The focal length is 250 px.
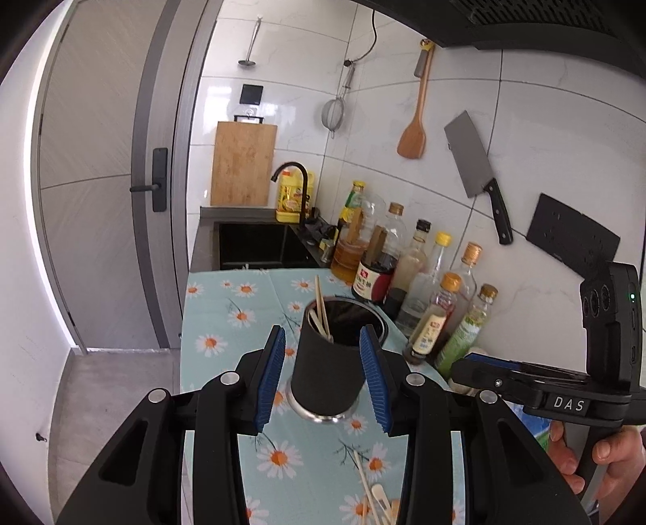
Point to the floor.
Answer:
(113, 396)

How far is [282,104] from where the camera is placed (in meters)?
0.87

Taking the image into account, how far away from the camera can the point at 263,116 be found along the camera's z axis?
868mm

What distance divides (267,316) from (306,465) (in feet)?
1.06

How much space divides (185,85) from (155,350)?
1.45m

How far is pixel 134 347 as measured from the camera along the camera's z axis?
116.3cm

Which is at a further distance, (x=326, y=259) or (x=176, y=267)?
(x=176, y=267)

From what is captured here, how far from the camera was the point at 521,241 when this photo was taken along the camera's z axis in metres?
0.34

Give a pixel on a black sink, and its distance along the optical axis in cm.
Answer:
(258, 246), 106.5 cm

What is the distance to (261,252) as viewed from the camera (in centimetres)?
108.1

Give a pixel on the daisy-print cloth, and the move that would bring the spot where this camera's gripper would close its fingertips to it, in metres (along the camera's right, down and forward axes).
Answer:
(226, 315), offset (-0.206, 0.060, 0.361)

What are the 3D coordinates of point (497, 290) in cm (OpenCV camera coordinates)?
(30.6, 3.6, 36.4)

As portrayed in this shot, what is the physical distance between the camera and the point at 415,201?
0.59 meters

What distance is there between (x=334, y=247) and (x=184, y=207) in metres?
0.69

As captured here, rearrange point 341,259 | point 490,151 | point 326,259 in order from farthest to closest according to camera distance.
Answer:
point 326,259, point 341,259, point 490,151

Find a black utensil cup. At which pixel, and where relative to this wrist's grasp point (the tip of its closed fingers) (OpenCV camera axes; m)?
[327,363], offset (0.003, 0.072, 0.143)

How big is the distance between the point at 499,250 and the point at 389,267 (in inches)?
10.45

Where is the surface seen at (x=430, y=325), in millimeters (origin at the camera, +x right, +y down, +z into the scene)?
(194, 101, 422)

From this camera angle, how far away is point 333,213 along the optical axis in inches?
39.42

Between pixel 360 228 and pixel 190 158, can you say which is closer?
pixel 360 228

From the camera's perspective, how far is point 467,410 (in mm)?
66
